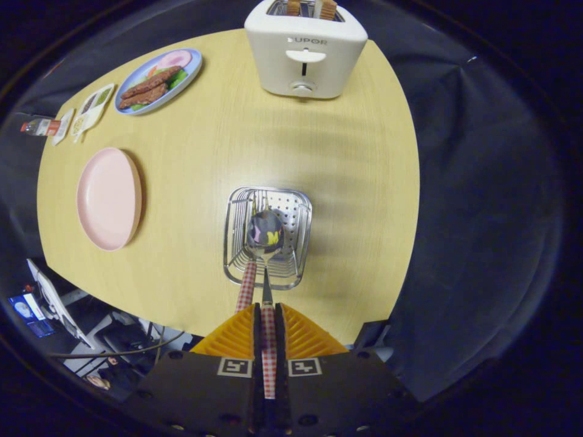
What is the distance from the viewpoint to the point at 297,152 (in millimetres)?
274

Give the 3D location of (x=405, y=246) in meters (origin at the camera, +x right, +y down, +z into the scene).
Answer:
(0.203, 0.055, 0.301)

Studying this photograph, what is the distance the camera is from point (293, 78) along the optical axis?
0.617 feet

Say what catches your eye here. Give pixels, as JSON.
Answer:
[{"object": "checked-handled spoon", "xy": [265, 233]}]

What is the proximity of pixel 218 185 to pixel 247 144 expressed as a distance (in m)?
0.083

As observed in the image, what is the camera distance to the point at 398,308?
0.319 metres

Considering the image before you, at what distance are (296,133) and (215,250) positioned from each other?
0.793 ft

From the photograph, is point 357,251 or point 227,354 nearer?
point 227,354

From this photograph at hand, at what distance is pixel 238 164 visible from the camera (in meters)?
0.272

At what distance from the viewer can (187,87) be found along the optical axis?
239 mm

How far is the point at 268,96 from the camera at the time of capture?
0.256 metres

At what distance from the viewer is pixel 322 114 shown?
0.868ft

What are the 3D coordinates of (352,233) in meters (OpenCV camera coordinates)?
(0.095, 0.027, 0.292)

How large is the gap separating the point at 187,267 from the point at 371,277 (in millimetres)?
314

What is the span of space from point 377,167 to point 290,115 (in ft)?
0.534

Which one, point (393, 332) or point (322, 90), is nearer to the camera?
point (322, 90)

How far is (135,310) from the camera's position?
28.7 centimetres

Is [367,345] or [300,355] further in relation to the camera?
[367,345]
